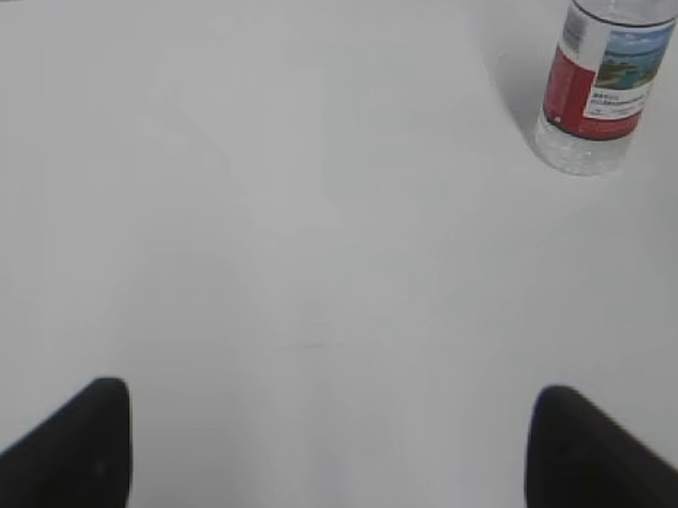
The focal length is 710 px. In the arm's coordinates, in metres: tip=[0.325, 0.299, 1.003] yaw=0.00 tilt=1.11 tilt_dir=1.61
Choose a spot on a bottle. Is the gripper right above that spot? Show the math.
Bottle: pixel (610, 54)
Spot straight below the gripper: below the image
Gap right in the image ≈ 0.151 m
Gap up in the image ≈ 0.303 m
Image right, in the arm's axes = (cos(yaw), sin(yaw)) = (cos(0.00), sin(0.00)) = (1.000, 0.000)
Image up, in the arm's axes = (-sin(yaw), cos(yaw)) = (0.000, 1.000)
Move = gap right · image right + gap up · image up = 0.151 · (1.000, 0.000) + 0.303 · (0.000, 1.000) = (0.151, 0.303) m
Goal = tip + move = (0.325, 0.299) + (0.151, 0.303) = (0.476, 0.602) m
Length of the move = √(0.151² + 0.303²) = 0.339 m
Lined up (within 0.02 m)? 0.339 ≥ 0.02, so no
